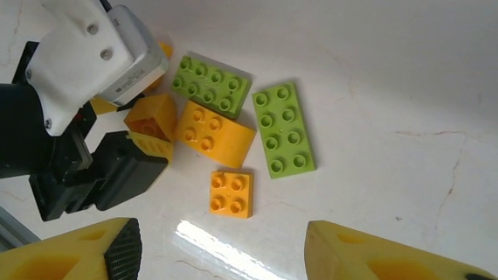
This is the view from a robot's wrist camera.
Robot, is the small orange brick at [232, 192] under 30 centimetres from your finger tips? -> Yes.
